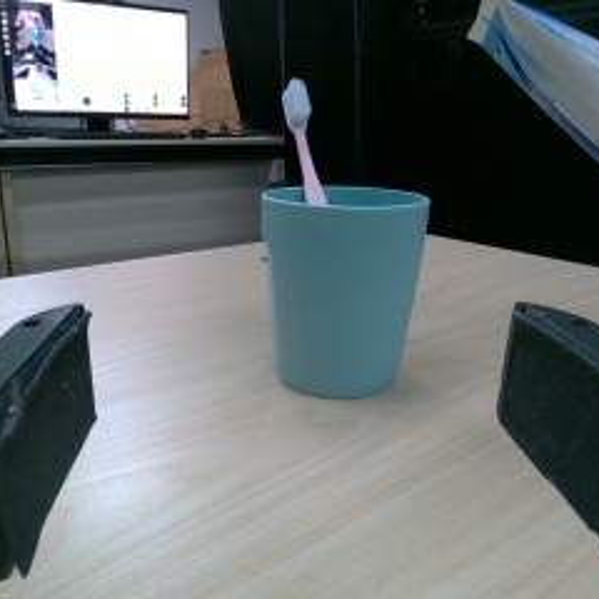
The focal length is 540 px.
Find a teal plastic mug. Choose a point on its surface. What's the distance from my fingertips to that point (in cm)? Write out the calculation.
Where the fingertips would meet: at (288, 335), depth ~ 11.4 cm
Teal plastic mug: at (345, 243), depth ~ 24.9 cm
Ahead = object depth - fingertip depth = 24.9 - 11.4 = 13.5 cm
Right of the fingertips ~ 3.8 cm
Down from the fingertips ~ -3.3 cm
Straight-line distance = sqrt(ahead**2 + right**2 + down**2) = sqrt(13.5**2 + 3.8**2 + (-3.3)**2) = 14.4 cm
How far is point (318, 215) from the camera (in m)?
0.247
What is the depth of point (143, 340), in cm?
35.6
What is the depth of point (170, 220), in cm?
165.1
